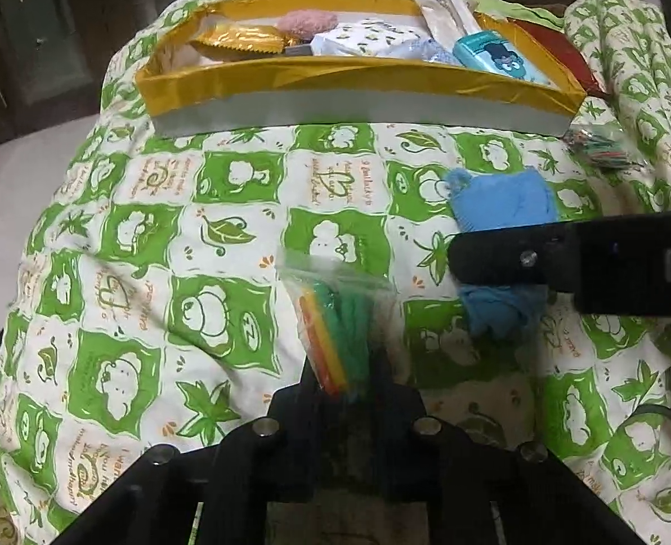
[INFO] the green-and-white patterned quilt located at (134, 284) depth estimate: 0.134 m
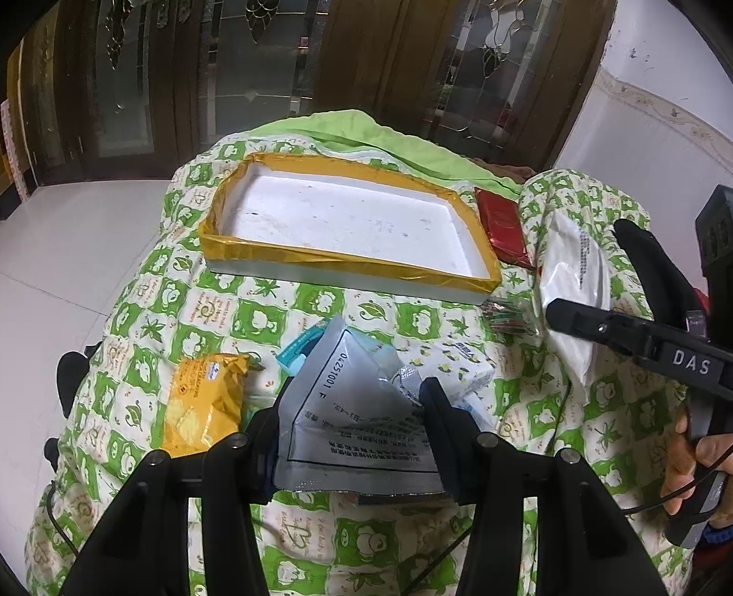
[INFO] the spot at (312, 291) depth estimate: 0.263 m
